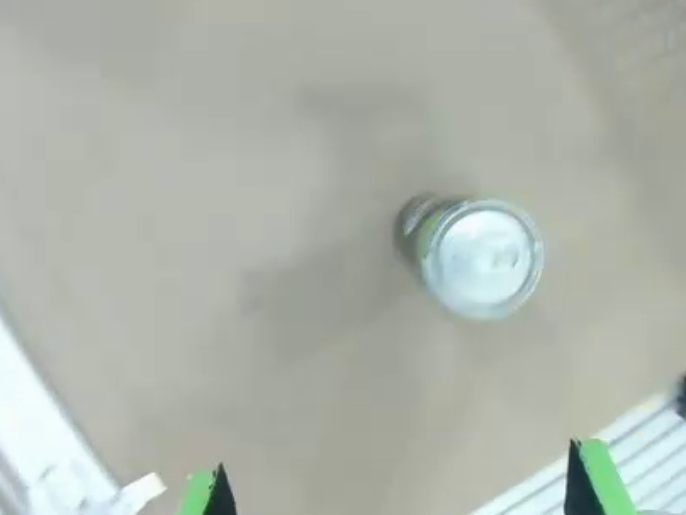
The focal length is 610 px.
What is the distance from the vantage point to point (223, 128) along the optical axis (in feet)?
1.302

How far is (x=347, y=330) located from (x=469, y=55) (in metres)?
0.206

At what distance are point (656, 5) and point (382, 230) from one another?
269 mm

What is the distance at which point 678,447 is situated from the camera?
589 millimetres

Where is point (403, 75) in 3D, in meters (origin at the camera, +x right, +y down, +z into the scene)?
(0.039, -0.122, 0.397)

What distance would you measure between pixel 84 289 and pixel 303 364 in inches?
6.44

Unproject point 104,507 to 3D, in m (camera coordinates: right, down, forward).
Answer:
(-0.183, 0.184, 0.414)

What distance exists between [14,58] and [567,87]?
0.393m

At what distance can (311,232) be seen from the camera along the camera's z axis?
0.407 meters

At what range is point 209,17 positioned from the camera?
0.387 metres

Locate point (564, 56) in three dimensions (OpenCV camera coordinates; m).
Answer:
(0.153, -0.143, 0.398)

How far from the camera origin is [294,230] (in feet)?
1.336

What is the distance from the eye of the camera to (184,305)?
0.410 meters

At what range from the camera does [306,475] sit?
1.408ft

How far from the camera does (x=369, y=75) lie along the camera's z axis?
1.299 ft

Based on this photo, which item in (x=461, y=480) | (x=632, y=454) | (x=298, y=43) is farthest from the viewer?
(x=632, y=454)

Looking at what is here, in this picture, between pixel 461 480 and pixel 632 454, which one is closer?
pixel 461 480

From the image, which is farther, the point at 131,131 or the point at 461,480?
the point at 461,480

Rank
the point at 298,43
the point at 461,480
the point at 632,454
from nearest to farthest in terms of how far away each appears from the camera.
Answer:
the point at 298,43 → the point at 461,480 → the point at 632,454

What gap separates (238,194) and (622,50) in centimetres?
29.2

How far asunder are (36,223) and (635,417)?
1.934 ft

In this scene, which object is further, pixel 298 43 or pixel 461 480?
pixel 461 480

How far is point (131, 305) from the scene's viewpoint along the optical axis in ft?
1.341
